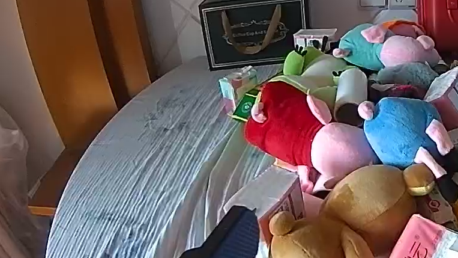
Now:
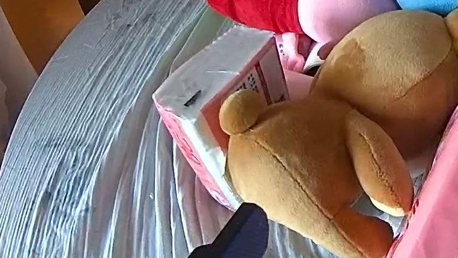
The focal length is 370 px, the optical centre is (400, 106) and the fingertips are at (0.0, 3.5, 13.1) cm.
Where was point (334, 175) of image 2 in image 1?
out of view
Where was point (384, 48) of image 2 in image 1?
[364, 192]
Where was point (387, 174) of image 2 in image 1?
out of view
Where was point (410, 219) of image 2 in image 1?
out of view
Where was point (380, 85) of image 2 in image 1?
[361, 213]
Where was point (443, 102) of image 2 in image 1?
[398, 224]
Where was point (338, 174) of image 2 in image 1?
out of view
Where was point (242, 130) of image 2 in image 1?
[282, 233]
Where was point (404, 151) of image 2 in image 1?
[374, 251]
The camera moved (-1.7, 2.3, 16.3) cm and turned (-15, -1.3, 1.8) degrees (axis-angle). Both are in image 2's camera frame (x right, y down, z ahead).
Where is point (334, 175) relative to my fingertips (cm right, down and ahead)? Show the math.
Match in image 1: out of view, so can't triangulate
Depth ~ 17.9 cm
Right of the camera = (x - centre x) * depth / focal length = (334 - 400) * 17.9 / 370 = -3.2 cm
Down from the camera = (y - centre y) * depth / focal length = (175 - 106) * 17.9 / 370 = 3.3 cm
Offset = (right, down, depth) - fingertips = (-3.2, 3.3, 17.9) - (0.0, 3.5, 13.1) = (-3.2, -0.2, 4.8) cm
Would the fingertips close on that exact spot? no
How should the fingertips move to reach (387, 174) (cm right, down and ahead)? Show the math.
Match in image 1: out of view, so can't triangulate
Depth ~ 17.7 cm
Right of the camera = (x - centre x) * depth / focal length = (387 - 400) * 17.7 / 370 = -0.6 cm
Down from the camera = (y - centre y) * depth / focal length = (174 - 106) * 17.7 / 370 = 3.3 cm
Offset = (right, down, depth) - fingertips = (-0.6, 3.3, 17.7) - (0.0, 3.5, 13.1) = (-0.6, -0.2, 4.6) cm
Would the fingertips close on that exact spot? no
